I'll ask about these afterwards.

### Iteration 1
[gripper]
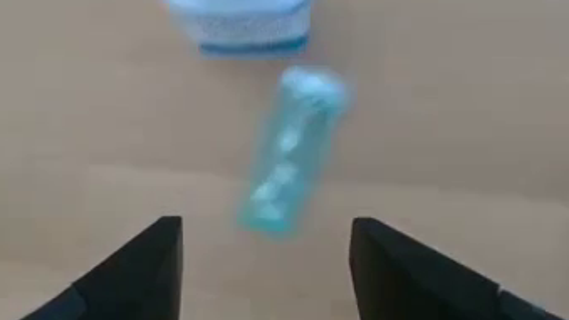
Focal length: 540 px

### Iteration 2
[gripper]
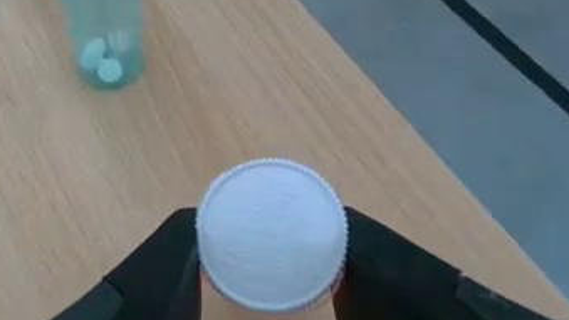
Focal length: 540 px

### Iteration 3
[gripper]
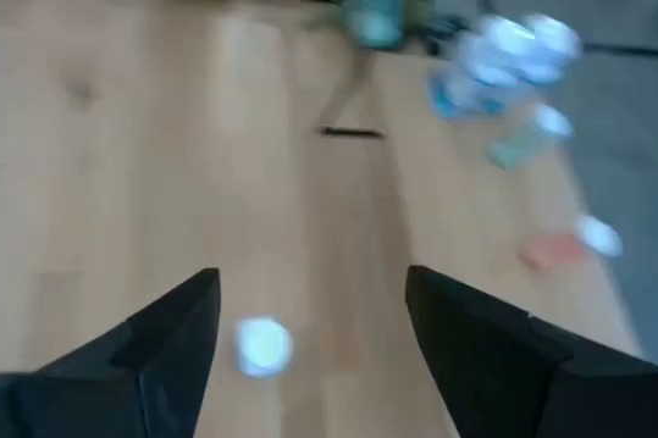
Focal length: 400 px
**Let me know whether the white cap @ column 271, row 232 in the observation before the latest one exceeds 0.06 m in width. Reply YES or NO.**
NO

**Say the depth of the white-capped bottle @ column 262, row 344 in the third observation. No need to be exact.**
0.33 m, roughly.

